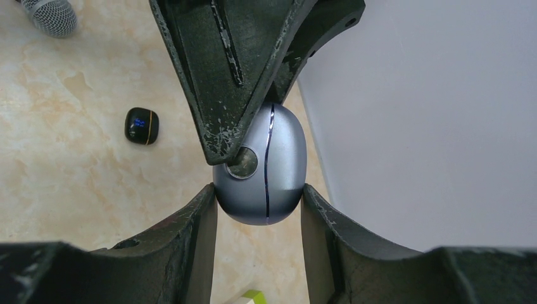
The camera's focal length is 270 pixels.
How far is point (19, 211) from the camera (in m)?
0.292
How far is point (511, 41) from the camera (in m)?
0.414
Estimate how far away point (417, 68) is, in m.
0.510
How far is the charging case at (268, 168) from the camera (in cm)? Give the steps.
True size ≈ 5.7 cm
Edge pixels: (230, 217), (301, 128)
Size in pixels = sqrt((301 - 230)^2 + (217 - 128)^2) = 114 px
Distance from the camera = focal length * true size / size in pixels = 270 * 5.7 / 114 = 13.5 cm
